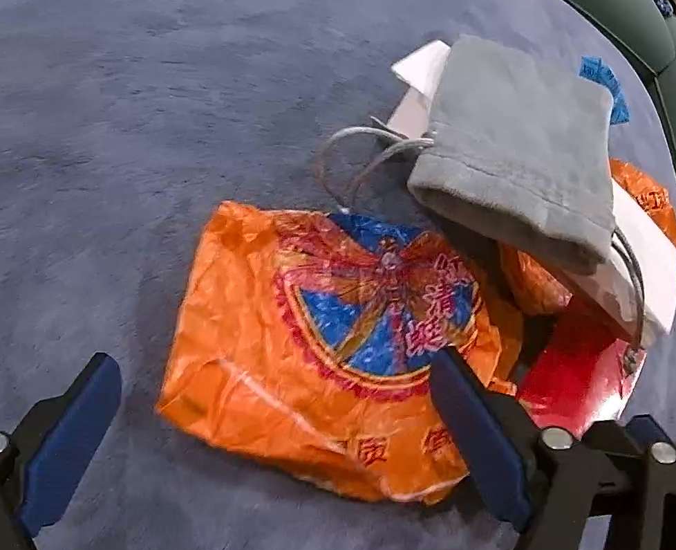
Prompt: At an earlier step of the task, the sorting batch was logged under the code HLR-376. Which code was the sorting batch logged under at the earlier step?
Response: HLR-376

Prompt: For this photo, is the point at 101,478 or the red packet at 576,373 closer to the camera?
Response: point at 101,478

Prompt: please estimate depth for the grey drawstring pouch at 520,151
Report lengths in mm.
Response: 123

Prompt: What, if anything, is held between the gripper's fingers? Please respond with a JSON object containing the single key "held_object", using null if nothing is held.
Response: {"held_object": null}

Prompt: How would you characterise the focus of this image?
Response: Slightly soft, but objects are recognisable

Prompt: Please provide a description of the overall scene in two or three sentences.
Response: A crumpled orange plastic bag with a printed blue and red circular emblem lies on a soft-looking grey-blue surface, between the open fingers of a gripper. To its upper right is a cluster of items, including a grey drawstring pouch, white box-like items, a shiny red item and more orange plastic.

Prompt: camera to the orange plastic bag at 327,338 distance pls
Report lengths in mm.
Response: 126

